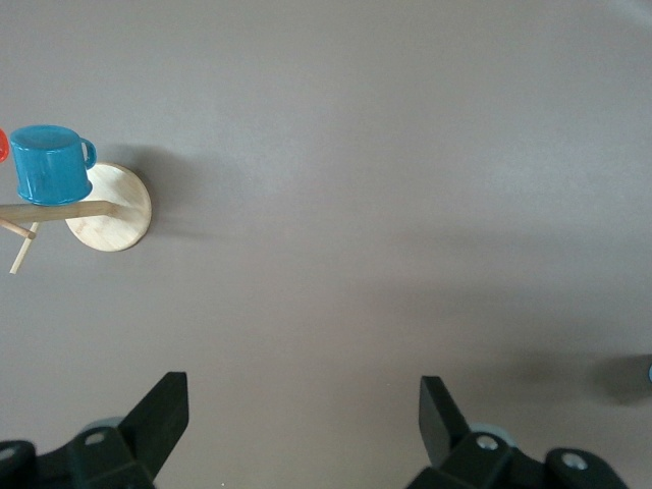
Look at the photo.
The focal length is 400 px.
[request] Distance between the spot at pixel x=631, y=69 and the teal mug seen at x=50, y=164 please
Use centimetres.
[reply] ~74cm.
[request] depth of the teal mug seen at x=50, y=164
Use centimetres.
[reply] ~43cm.
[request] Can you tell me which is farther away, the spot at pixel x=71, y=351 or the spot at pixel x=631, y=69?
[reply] The spot at pixel x=71, y=351.
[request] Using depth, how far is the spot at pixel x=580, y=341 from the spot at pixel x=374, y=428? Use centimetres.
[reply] ~34cm.
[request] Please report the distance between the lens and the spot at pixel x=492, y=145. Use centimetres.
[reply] ~56cm.
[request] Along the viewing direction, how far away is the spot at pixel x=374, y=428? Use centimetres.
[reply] ~63cm.
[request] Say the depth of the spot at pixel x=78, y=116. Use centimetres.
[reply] ~57cm.
